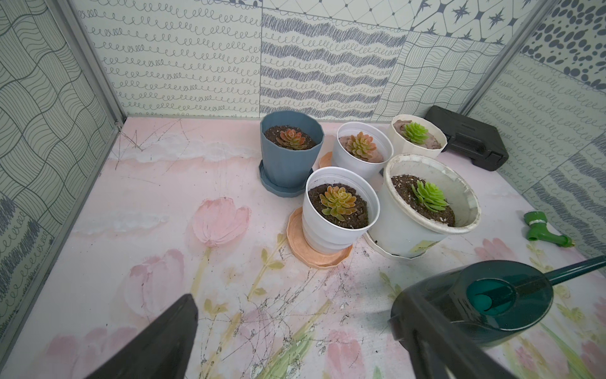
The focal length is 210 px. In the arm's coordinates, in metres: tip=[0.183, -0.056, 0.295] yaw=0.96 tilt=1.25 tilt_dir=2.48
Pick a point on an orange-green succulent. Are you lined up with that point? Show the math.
Orange-green succulent: at (337, 199)
Going straight down, the gripper lands at: (270, 373)
Gap right in the picture ≈ 0.088 m
Gap up in the picture ≈ 0.202 m
Picture right, in the arm's axes = (cos(yaw), sin(yaw)) = (cos(0.96), sin(0.96)) = (0.574, 0.819)
Picture up, in the arm's axes = (-sin(yaw), cos(yaw)) = (-0.819, 0.574)
Move = gap right × picture right + gap up × picture up = 0.088 × (0.574, 0.819) + 0.202 × (-0.819, 0.574) = (-0.115, 0.188) m
Target = tip + move = (0.183, -0.056) + (-0.115, 0.188) = (0.068, 0.132) m
Length of the move = √((-0.115)² + 0.188²) = 0.220 m
Lined up (within 0.02 m)? 0.220 ≥ 0.02, so no
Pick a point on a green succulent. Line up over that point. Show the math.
Green succulent: at (428, 192)
Going straight down, the gripper lands at: (270, 373)
Gap right in the picture ≈ 0.257 m
Gap up in the picture ≈ 0.228 m
Picture right, in the arm's axes = (cos(yaw), sin(yaw)) = (cos(0.96), sin(0.96)) = (0.574, 0.819)
Picture up, in the arm's axes = (-sin(yaw), cos(yaw)) = (-0.819, 0.574)
Move = gap right × picture right + gap up × picture up = 0.257 × (0.574, 0.819) + 0.228 × (-0.819, 0.574) = (-0.039, 0.341) m
Target = tip + move = (0.183, -0.056) + (-0.039, 0.341) = (0.144, 0.285) m
Length of the move = √((-0.039)² + 0.341²) = 0.343 m
Lined up before the move (within 0.02 m)? 0.343 ≥ 0.02, so no
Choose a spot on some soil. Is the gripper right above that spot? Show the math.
Soil: at (356, 220)
Going straight down, the gripper lands at: (270, 373)
Gap right in the picture ≈ 0.127 m
Gap up in the picture ≈ 0.185 m
Picture right, in the arm's axes = (cos(yaw), sin(yaw)) = (cos(0.96), sin(0.96)) = (0.574, 0.819)
Picture up, in the arm's axes = (-sin(yaw), cos(yaw)) = (-0.819, 0.574)
Move = gap right × picture right + gap up × picture up = 0.127 × (0.574, 0.819) + 0.185 × (-0.819, 0.574) = (-0.079, 0.210) m
Target = tip + move = (0.183, -0.056) + (-0.079, 0.210) = (0.104, 0.154) m
Length of the move = √((-0.079)² + 0.210²) = 0.224 m
Lined up (within 0.02 m)? 0.224 ≥ 0.02, so no
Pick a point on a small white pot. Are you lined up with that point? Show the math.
Small white pot: at (329, 238)
Going straight down, the gripper lands at: (270, 373)
Gap right in the picture ≈ 0.075 m
Gap up in the picture ≈ 0.149 m
Picture right, in the arm's axes = (cos(yaw), sin(yaw)) = (cos(0.96), sin(0.96)) = (0.574, 0.819)
Picture up, in the arm's axes = (-sin(yaw), cos(yaw)) = (-0.819, 0.574)
Move = gap right × picture right + gap up × picture up = 0.075 × (0.574, 0.819) + 0.149 × (-0.819, 0.574) = (-0.079, 0.147) m
Target = tip + move = (0.183, -0.056) + (-0.079, 0.147) = (0.104, 0.091) m
Length of the move = √((-0.079)² + 0.147²) = 0.167 m
Lined up (within 0.02 m)? 0.167 ≥ 0.02, so no
